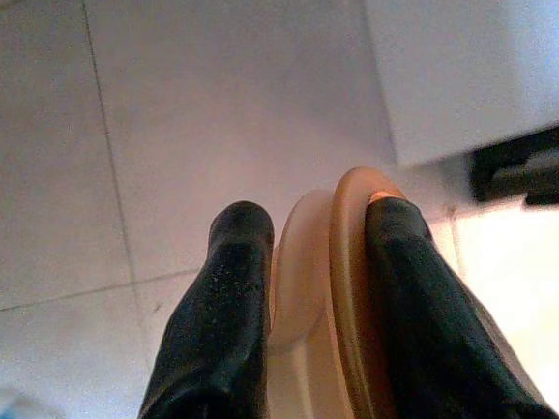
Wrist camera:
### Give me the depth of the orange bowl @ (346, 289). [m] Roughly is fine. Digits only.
0.08

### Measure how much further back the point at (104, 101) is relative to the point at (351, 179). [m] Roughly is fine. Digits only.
0.63

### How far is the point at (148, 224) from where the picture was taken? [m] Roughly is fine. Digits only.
0.74

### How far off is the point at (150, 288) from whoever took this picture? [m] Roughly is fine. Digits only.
0.73

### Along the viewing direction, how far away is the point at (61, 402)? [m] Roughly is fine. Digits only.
0.71

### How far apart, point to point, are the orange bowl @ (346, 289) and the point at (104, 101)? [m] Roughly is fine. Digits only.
0.78

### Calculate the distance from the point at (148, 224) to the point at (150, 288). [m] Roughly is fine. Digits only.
0.12

